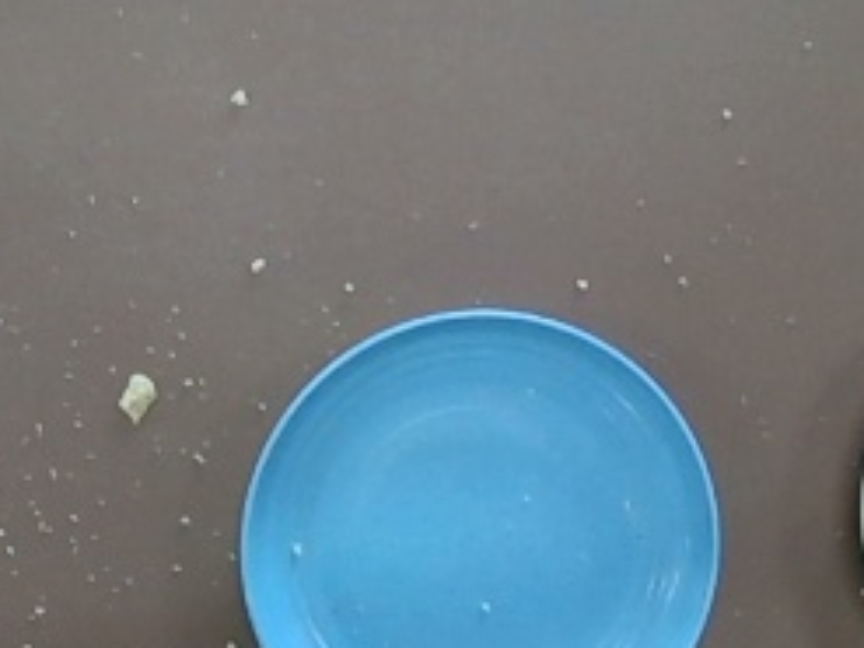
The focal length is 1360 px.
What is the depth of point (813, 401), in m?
0.58
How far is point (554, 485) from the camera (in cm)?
57.1
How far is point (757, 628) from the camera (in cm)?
58.6
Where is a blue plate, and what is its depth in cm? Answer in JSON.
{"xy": [477, 530], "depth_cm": 57.6}
